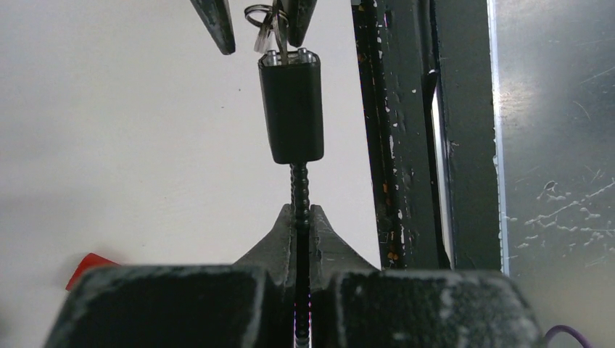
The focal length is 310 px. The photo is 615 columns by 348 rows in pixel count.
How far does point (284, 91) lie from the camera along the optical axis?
9.4cm

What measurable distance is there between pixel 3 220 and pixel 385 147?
1.170 feet

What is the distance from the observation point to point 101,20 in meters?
0.261

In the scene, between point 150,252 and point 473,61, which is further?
point 473,61

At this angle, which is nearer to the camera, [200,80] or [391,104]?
[200,80]

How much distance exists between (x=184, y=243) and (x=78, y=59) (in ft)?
0.610

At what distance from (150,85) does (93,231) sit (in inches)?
5.70

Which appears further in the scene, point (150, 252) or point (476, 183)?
point (476, 183)

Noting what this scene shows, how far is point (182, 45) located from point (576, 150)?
0.438 metres

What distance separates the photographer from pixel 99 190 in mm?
281

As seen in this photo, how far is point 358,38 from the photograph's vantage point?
0.993ft

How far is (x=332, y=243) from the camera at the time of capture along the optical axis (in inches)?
3.81

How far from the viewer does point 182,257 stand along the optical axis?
0.303m

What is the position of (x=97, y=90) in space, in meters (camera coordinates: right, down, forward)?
(-0.184, -0.073, 0.268)

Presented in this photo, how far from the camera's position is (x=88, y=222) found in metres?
0.283

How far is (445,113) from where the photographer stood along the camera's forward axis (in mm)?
321

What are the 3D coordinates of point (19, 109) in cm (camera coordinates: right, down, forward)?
(-24.5, -5.5, 26.0)

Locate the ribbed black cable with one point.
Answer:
[299, 185]
